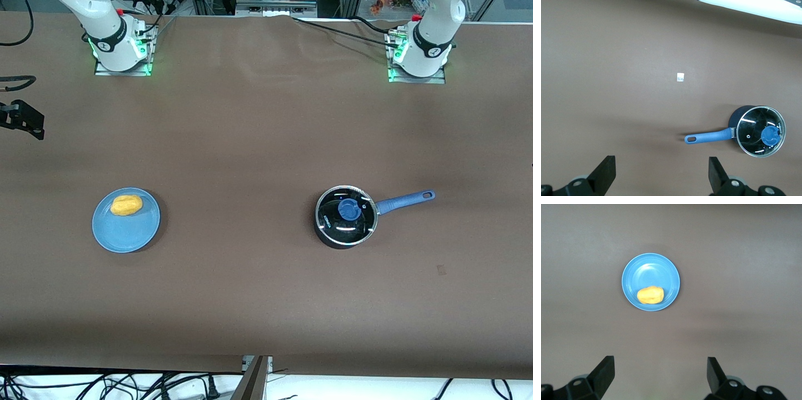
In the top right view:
Which way is the pot at [736, 123] from the gripper, left or right? Return JSON. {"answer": "right"}
Robot self-check: advance 30 cm in gripper direction; still short of the pot at [736, 123]? Return JSON. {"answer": true}
